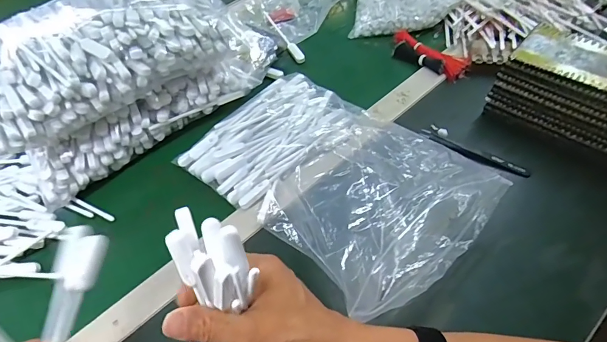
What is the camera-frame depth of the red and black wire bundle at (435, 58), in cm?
59.4
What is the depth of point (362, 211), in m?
0.388
